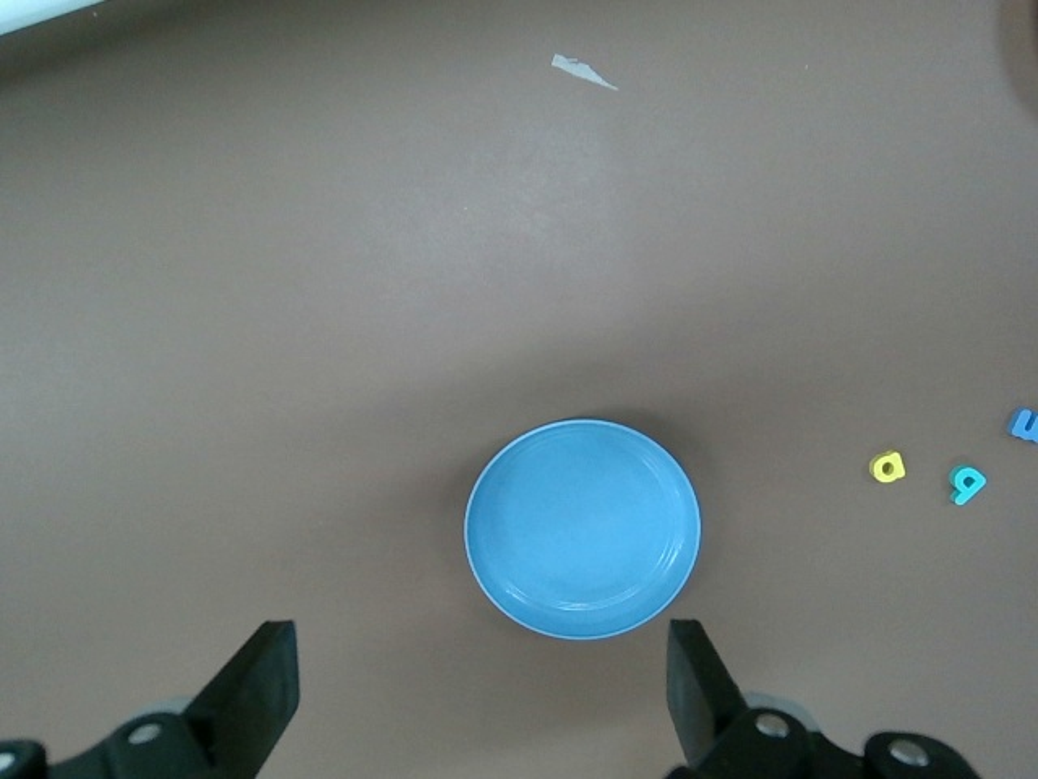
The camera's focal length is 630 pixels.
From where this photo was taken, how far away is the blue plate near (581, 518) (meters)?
0.541 m.
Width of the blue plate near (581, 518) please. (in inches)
7.7 in.
